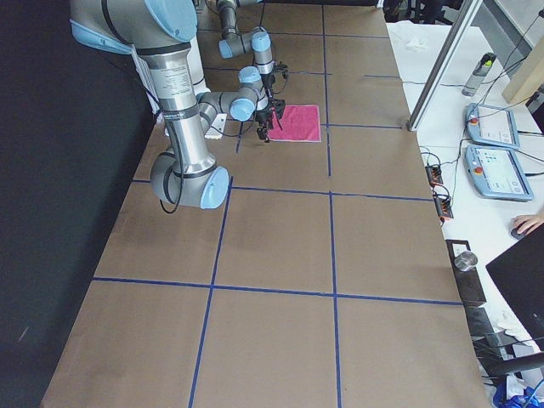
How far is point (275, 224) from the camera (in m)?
1.154
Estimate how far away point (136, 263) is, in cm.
106.4
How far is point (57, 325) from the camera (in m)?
1.035
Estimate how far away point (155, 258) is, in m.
1.076
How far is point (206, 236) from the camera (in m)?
1.125
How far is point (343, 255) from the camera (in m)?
1.086
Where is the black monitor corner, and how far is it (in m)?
(518, 272), 0.880 m
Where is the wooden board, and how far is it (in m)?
(528, 76), 1.595 m
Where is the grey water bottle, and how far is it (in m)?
(484, 65), 1.622 m
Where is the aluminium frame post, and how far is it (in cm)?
(469, 13), 101.3 cm
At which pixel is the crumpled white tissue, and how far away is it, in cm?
(416, 42), 203.8 cm
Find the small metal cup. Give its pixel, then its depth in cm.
(465, 261), 107.7 cm
